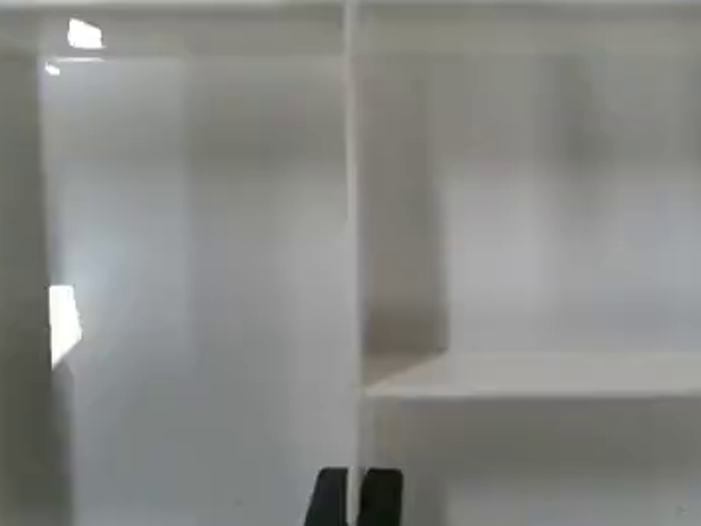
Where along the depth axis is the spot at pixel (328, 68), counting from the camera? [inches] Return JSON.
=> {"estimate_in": 6.4}
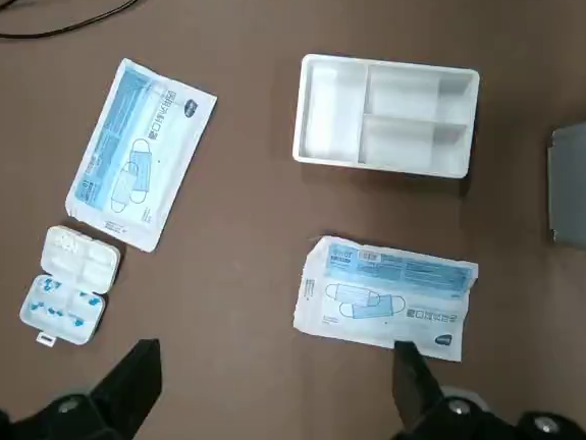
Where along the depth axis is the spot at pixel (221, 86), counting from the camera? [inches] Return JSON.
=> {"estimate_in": 22.2}
